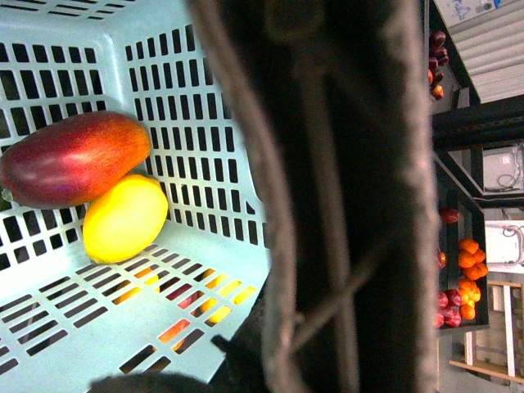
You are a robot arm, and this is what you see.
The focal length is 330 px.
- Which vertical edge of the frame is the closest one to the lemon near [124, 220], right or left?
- left
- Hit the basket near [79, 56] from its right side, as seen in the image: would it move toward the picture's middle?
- no
